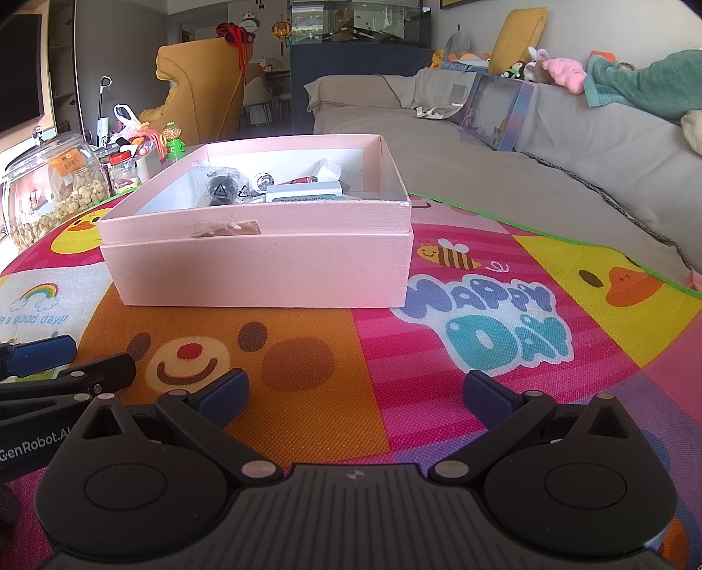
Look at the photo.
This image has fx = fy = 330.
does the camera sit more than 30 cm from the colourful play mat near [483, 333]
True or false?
False

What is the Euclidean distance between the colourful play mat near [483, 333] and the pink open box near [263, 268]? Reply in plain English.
It comes to 13.3 cm.

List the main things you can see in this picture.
There is a pink box holding small items, a colourful cartoon-patterned cloth, black gripper jaws, a clear jar, a yellow armchair, and a grey sofa with soft toys on it.

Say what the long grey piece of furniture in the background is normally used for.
Sitting or lounging on

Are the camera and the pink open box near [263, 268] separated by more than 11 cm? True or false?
True

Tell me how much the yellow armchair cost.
I can't tell what the armchair cost from a photo.

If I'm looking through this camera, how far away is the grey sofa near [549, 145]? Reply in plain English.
Depth: 81.1 cm.

